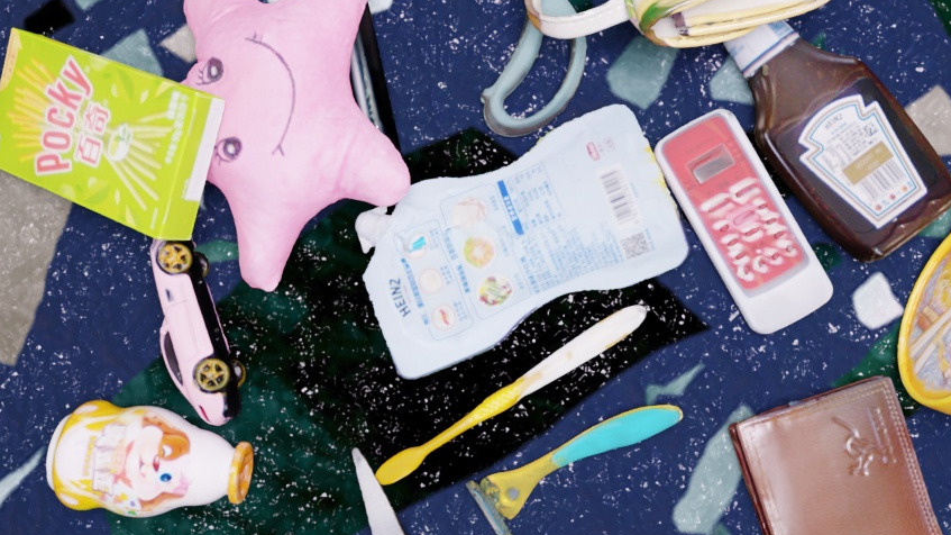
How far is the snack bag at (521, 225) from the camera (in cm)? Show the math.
Endpoints: (371, 299), (664, 179)
Physical span ≈ 19.1 cm
Span in the image = √((664 - 371)² + (299 - 179)²) = 317 px
Focal length ≈ 1030 px
Distance = focal length × physical span / span in the image = 1030 × 19.1 / 317 = 62.1 cm
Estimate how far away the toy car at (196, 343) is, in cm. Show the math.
Endpoints: (161, 240), (224, 424)
Physical span ≈ 11.5 cm
Span in the image = √((224 - 161)² + (424 - 240)²) = 194 px
Distance = focal length × physical span / span in the image = 1030 × 11.5 / 194 = 61.1 cm
